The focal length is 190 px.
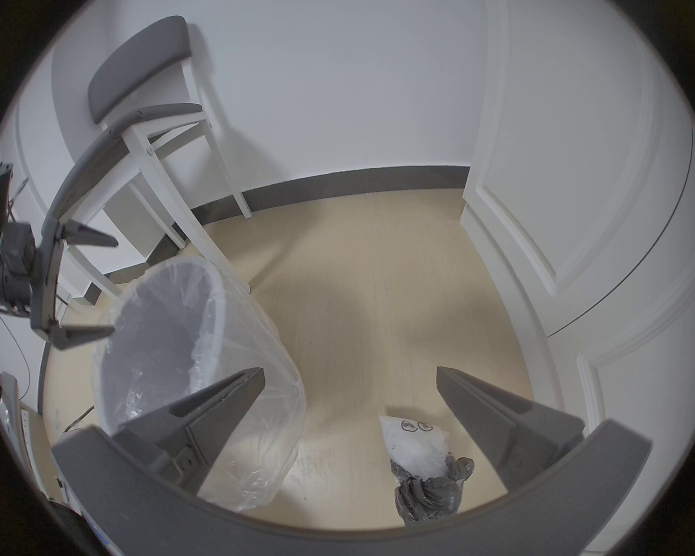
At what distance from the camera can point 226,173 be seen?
1.633 feet

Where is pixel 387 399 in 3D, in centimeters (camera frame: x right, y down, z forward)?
(6.8, 20.1, 28.0)

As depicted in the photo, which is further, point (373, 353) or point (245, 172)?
point (245, 172)

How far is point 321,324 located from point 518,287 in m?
0.41

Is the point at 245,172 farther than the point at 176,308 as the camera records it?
Yes

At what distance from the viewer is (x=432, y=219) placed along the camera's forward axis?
0.53 meters

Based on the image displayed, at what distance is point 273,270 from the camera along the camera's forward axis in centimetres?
48.2

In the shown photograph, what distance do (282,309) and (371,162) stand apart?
53.5 centimetres

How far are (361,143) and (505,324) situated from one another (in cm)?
63.0

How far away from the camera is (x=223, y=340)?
0.392 ft

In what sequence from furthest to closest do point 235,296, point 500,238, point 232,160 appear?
point 232,160, point 500,238, point 235,296

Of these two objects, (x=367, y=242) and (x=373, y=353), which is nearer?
(x=373, y=353)

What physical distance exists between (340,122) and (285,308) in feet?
1.79

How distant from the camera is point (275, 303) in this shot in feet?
1.38

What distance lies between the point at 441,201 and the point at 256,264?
2.095 ft

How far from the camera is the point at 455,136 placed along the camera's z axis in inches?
18.56

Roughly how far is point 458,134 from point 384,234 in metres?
0.44

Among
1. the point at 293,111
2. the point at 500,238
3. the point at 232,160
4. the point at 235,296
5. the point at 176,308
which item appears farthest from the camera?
the point at 232,160

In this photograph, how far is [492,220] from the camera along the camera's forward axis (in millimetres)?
335

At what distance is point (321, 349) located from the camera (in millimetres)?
346

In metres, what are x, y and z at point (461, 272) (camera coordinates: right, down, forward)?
(0.274, -0.018, 0.410)

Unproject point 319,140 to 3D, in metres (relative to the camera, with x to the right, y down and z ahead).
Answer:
(-0.088, -0.432, 0.499)

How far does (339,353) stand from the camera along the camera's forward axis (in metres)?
0.34
